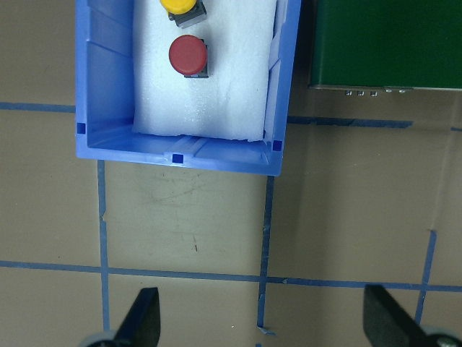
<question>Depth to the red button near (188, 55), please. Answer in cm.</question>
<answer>33.2 centimeters</answer>
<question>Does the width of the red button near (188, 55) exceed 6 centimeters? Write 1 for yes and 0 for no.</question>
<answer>0</answer>
